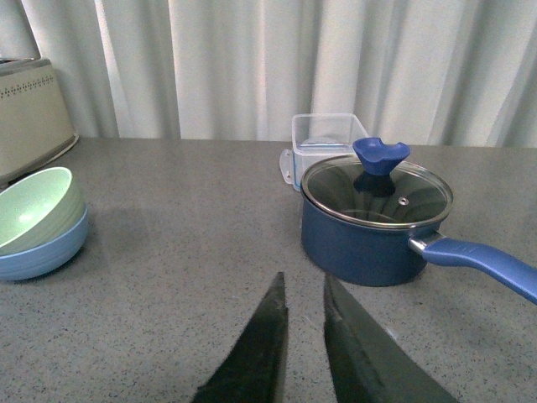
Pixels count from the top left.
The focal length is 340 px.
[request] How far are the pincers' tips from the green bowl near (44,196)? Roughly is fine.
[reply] Approx. 449 millimetres
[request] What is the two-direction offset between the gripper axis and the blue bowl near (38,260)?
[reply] Left by 252 millimetres; down by 155 millimetres
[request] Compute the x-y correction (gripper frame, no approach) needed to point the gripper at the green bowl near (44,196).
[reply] Left by 302 millimetres; down by 136 millimetres
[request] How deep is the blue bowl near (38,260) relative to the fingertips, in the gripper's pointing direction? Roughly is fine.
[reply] Approx. 196 millimetres
